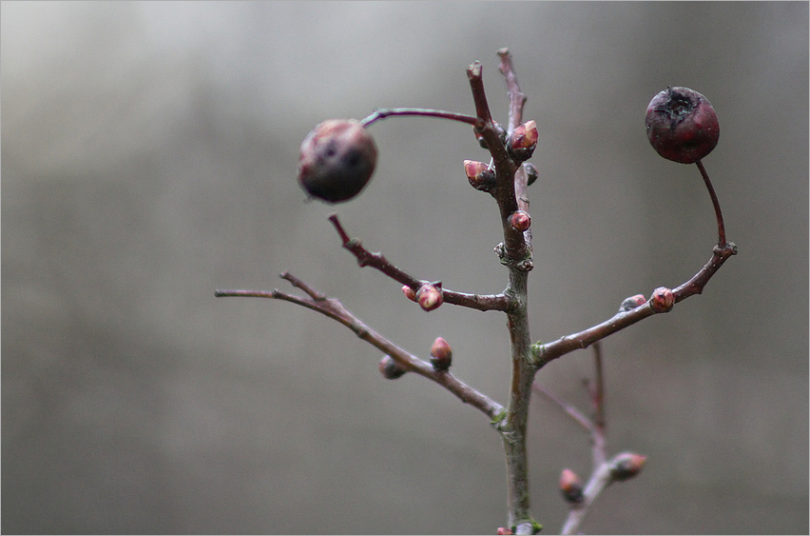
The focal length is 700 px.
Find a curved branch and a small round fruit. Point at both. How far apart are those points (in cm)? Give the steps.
Curved branch: pixel (631, 314), depth: about 8.5 cm
Small round fruit: pixel (337, 160), depth: about 7.0 cm
Gap across the image: about 3.8 cm
Depth gap = 8.5 - 7.0 = 1.5 cm
Distance = sqrt(gap across the image^2 + depth gap^2) = sqrt(3.8^2 + 1.5^2) = 4.1 cm
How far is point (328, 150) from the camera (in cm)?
7.1
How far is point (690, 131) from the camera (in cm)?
8.3
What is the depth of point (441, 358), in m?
0.098
